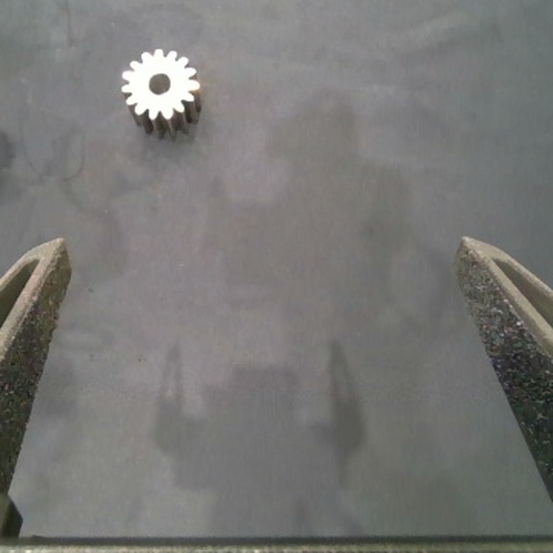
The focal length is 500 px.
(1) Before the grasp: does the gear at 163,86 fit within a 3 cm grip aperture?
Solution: no
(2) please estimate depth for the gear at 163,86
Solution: 332 mm from the camera.
